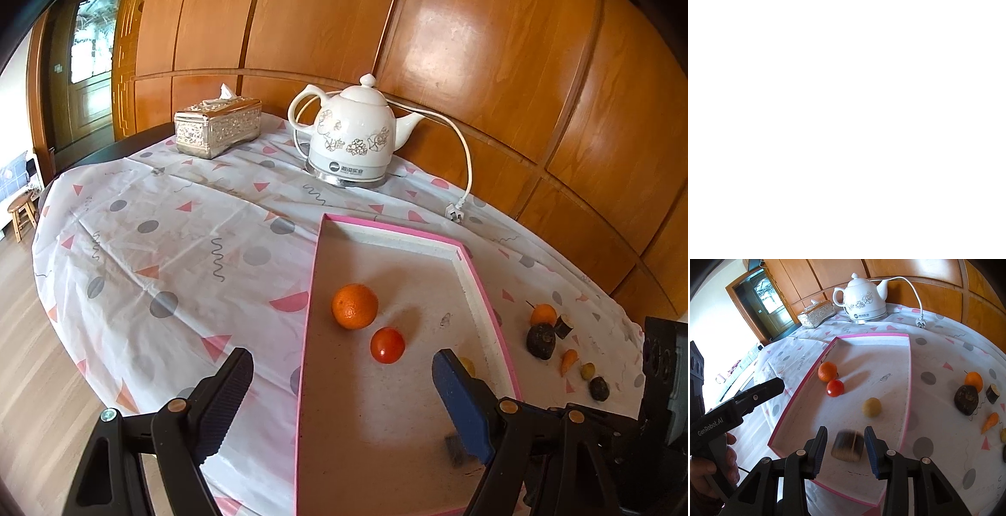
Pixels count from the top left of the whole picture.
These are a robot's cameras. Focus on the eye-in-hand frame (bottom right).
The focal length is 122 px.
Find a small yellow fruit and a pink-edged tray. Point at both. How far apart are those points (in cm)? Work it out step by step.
Small yellow fruit: at (872, 407), depth ≈ 15.5 cm
Pink-edged tray: at (908, 385), depth ≈ 15.9 cm
Gap across the image ≈ 6.5 cm
Depth gap = 15.9 - 15.5 = 0.4 cm
Total distance = sqrt(gap across the image^2 + depth gap^2) = sqrt(6.5^2 + 0.4^2) = 6.5 cm
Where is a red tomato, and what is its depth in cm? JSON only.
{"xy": [835, 388], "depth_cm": 19.5}
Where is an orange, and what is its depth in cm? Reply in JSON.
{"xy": [827, 372], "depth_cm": 21.4}
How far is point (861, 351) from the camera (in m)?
0.263
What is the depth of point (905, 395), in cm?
16.9
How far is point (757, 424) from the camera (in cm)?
107.0
